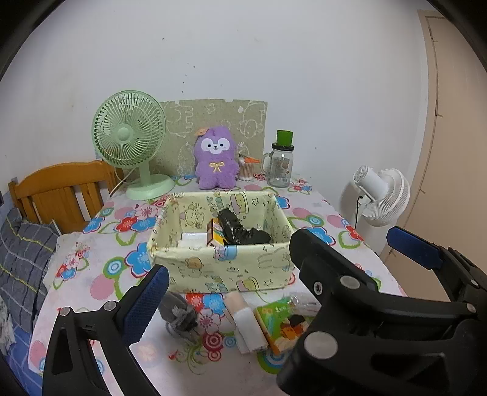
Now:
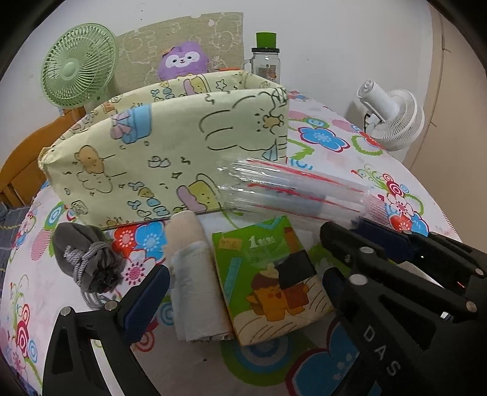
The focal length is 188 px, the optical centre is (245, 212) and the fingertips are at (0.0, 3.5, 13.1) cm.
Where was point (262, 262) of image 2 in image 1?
[282, 317]
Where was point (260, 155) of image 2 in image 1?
[281, 269]
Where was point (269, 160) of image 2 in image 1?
[284, 271]
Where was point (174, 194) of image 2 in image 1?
[234, 283]
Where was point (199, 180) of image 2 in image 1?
[250, 279]
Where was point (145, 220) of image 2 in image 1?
[211, 292]
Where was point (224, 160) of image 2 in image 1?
[264, 272]
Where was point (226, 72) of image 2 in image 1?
[258, 188]
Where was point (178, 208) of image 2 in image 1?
[233, 289]
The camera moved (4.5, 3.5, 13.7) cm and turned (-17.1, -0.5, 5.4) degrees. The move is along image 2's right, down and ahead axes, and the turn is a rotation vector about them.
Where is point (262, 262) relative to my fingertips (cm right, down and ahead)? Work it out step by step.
In image 1: (282, 317)
Lens distortion: too large to triangulate
Depth by eye ≈ 10.2 cm
Right of the camera = (x - centre x) · depth / focal length = (262 - 245) · 10.2 / 188 = 0.9 cm
Down from the camera = (y - centre y) · depth / focal length = (262 - 212) · 10.2 / 188 = 2.7 cm
From the fingertips = (right, down, depth) - fingertips = (0.9, 2.7, 10.2) - (0.0, 3.5, 13.1) = (0.9, -0.8, -2.9) cm
Between the fingers? maybe
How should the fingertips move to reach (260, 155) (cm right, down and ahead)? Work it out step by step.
In image 1: (281, 269)
Lens distortion: too large to triangulate
Depth by eye ≈ 12.2 cm
Right of the camera = (x - centre x) · depth / focal length = (260 - 245) · 12.2 / 188 = 1.0 cm
Down from the camera = (y - centre y) · depth / focal length = (155 - 212) · 12.2 / 188 = -3.7 cm
From the fingertips = (right, down, depth) - fingertips = (1.0, -3.7, 12.2) - (0.0, 3.5, 13.1) = (1.0, -7.2, -0.9) cm
Between the fingers? no
